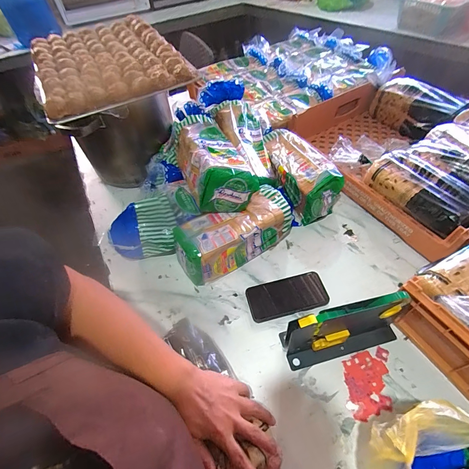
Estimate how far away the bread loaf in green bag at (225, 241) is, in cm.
66.2
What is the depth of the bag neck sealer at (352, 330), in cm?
49.9
